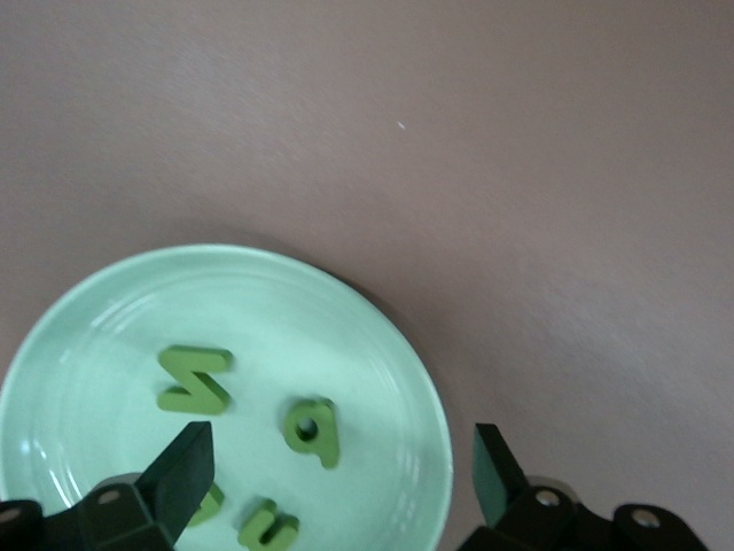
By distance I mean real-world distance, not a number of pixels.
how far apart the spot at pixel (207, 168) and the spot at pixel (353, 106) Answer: 7.1 cm
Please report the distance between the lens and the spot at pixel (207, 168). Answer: 19.9 cm
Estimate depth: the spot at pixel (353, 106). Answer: 19.5 cm
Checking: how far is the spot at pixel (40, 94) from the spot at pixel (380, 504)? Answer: 24.4 cm
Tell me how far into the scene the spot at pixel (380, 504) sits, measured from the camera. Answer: 21.6 cm
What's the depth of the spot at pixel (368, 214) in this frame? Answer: 20.2 cm
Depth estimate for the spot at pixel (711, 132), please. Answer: 19.8 cm
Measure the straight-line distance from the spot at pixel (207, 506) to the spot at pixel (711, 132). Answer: 29.2 cm
